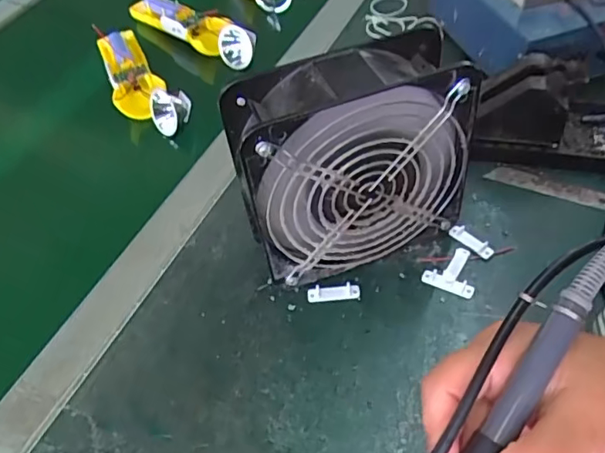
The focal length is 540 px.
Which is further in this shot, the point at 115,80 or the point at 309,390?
the point at 115,80

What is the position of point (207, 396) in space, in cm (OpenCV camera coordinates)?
(-6.1, 10.9, 35.2)

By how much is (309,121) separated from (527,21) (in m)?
0.302

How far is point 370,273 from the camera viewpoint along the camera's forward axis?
0.401m

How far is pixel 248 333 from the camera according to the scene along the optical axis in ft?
1.242

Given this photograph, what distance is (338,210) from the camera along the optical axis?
0.352 m

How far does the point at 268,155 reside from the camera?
0.297m

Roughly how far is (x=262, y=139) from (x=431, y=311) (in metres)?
0.175

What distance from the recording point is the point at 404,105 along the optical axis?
305 mm

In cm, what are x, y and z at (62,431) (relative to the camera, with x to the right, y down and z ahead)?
(-15.1, 12.9, 34.8)

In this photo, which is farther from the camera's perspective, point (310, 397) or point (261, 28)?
point (261, 28)

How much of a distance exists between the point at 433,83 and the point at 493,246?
0.491 ft

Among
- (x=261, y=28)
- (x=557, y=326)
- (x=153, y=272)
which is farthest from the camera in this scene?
(x=261, y=28)

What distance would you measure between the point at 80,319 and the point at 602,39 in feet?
1.617

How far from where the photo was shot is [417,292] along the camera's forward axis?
0.389m

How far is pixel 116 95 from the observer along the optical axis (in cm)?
55.3

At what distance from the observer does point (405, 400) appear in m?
0.336

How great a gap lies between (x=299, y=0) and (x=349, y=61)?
0.543m

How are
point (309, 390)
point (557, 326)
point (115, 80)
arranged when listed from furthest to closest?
point (115, 80)
point (309, 390)
point (557, 326)

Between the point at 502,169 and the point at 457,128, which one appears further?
the point at 502,169

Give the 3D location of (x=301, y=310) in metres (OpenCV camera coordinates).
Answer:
(-0.001, 0.059, 0.387)

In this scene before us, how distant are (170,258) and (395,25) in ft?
1.315

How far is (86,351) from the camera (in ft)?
1.255
